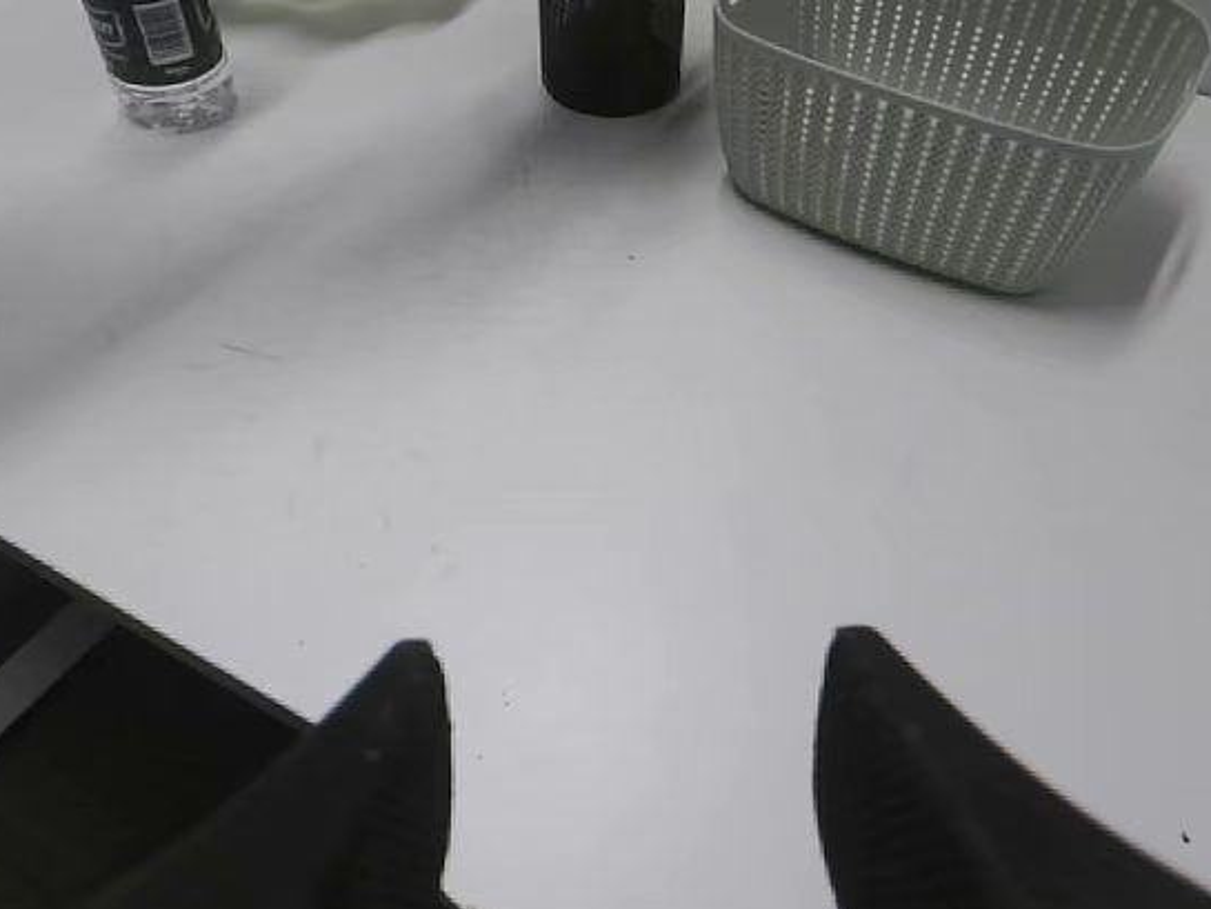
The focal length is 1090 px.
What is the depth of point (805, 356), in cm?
47.0
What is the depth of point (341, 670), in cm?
37.2
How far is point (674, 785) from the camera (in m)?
0.35
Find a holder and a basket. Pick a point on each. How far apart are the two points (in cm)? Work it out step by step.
Holder: at (612, 54), depth ≈ 56.1 cm
Basket: at (945, 145), depth ≈ 44.5 cm
Gap across the image ≈ 16.2 cm
Depth gap = 56.1 - 44.5 = 11.6 cm
Distance = sqrt(gap across the image^2 + depth gap^2) = sqrt(16.2^2 + 11.6^2) = 19.9 cm
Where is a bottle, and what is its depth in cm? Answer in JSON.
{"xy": [158, 54], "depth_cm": 52.9}
